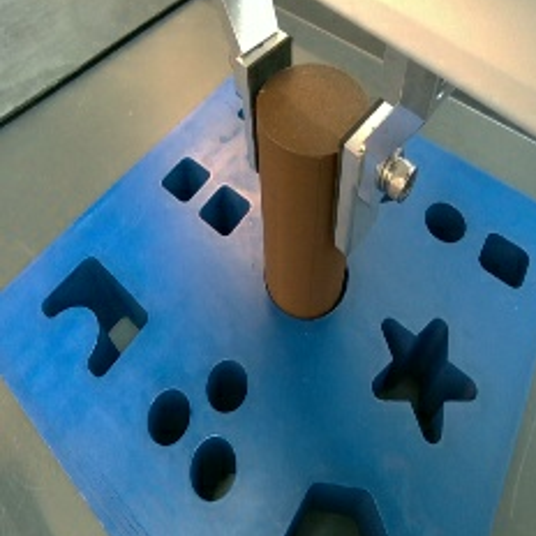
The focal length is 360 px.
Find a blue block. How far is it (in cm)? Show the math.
Pixel: (149, 347)
Edge pixels: (20, 276), (520, 413)
Span in the image = √((520 - 20)² + (413 - 276)²) = 518 px
Physical span ≈ 24.6 cm
Depth = focal length × physical span / span in the image = 360 × 24.6 / 518 = 17.1 cm
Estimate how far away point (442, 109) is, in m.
0.325
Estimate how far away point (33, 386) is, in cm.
16.0
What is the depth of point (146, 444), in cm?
14.8
